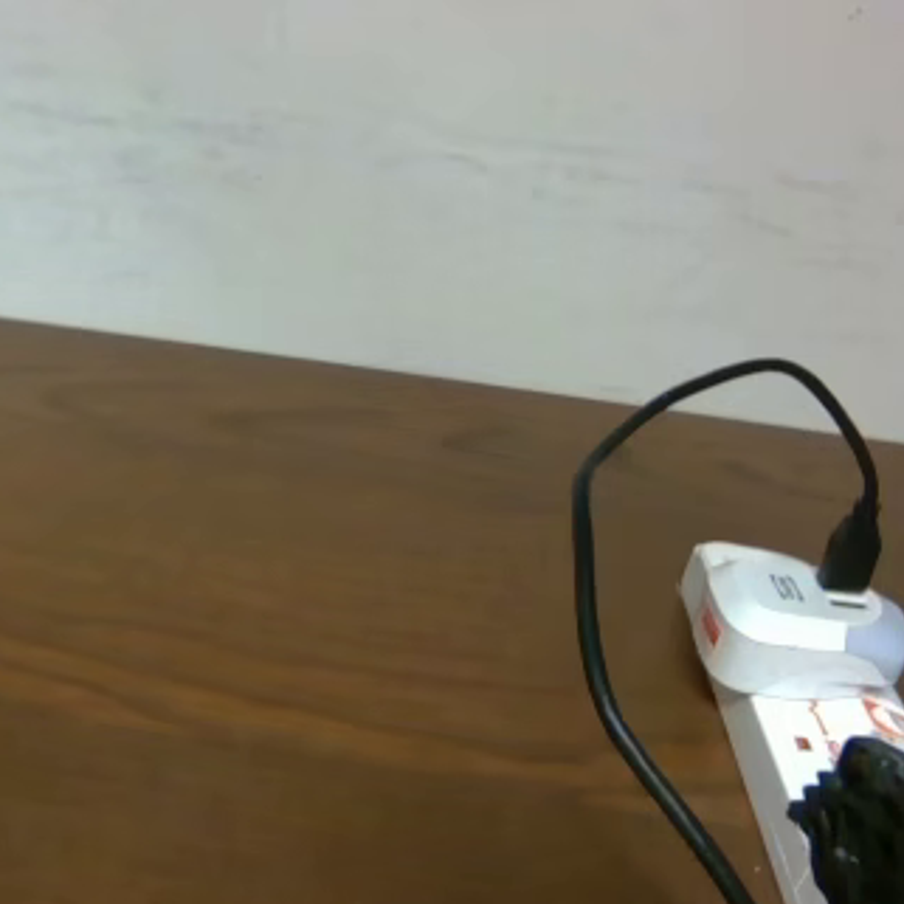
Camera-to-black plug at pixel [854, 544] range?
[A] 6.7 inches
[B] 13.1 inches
[B]
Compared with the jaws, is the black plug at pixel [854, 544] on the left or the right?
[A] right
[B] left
[A]
